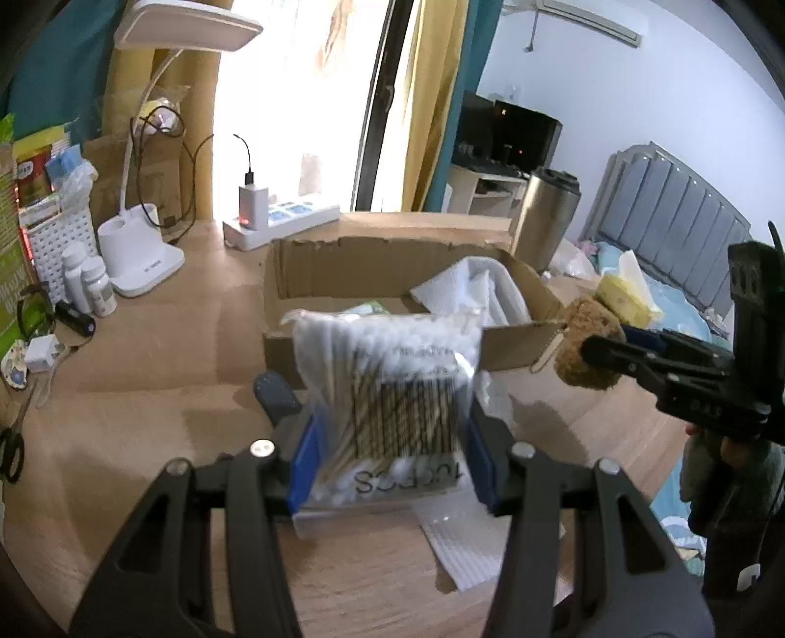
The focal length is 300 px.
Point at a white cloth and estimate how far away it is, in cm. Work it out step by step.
Pixel: (475, 282)
Endpoints: (410, 291), (519, 291)
Apparent span = 519 − 410 = 109 px
Real span ≈ 11.6 cm
Depth = focal length × real span / apparent span = 300 × 11.6 / 109 = 31.9 cm
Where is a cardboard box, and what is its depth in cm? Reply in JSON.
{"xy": [333, 275], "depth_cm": 29.0}
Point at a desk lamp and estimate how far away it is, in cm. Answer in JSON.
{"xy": [137, 257], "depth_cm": 26.4}
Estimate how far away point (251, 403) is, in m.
0.202
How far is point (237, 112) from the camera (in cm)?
121.7
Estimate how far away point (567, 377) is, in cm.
17.2
